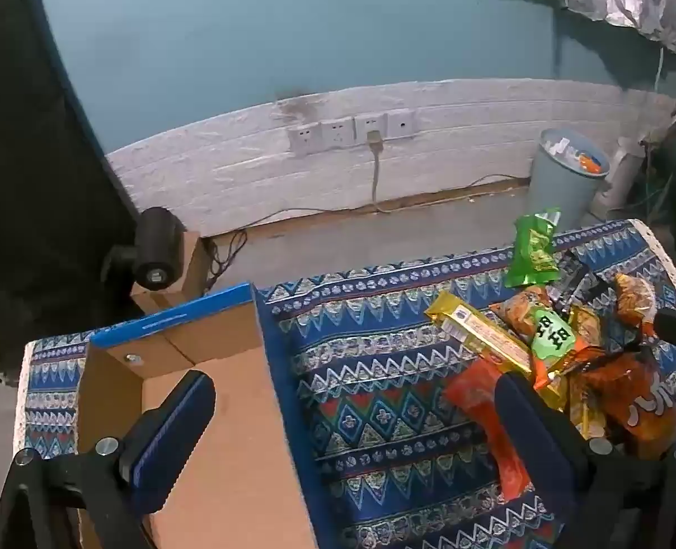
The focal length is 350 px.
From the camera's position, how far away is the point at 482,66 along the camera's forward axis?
28.73 inches

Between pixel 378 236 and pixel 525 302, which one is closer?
pixel 525 302

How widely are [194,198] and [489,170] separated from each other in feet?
3.058

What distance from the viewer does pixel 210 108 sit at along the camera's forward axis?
28.69 inches

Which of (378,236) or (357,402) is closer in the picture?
(357,402)

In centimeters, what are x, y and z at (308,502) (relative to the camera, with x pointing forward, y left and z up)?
(20.9, 2.3, -16.5)

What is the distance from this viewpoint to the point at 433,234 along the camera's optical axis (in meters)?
0.999

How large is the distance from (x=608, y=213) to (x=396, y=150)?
84.8cm

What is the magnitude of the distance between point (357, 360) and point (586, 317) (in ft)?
0.928

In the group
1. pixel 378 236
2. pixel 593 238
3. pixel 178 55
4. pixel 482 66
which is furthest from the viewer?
pixel 378 236

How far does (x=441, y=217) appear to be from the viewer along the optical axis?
103.7 centimetres

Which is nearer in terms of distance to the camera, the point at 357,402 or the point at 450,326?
the point at 357,402

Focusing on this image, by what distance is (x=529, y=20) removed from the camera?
2.000ft

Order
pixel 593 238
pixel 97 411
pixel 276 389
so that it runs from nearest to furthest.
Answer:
1. pixel 276 389
2. pixel 97 411
3. pixel 593 238

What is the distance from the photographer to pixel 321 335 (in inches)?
15.61

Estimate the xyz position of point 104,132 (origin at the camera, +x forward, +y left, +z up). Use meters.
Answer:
(0.692, 0.618, 0.370)

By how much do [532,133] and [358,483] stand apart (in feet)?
3.582

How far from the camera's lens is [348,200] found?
3.397ft

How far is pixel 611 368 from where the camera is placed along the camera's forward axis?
25.0cm

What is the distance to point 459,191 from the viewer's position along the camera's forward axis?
3.500 ft

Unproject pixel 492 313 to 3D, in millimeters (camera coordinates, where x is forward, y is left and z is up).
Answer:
(412, -200, -51)

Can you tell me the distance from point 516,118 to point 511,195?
295 mm

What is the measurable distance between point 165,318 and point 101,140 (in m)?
0.705
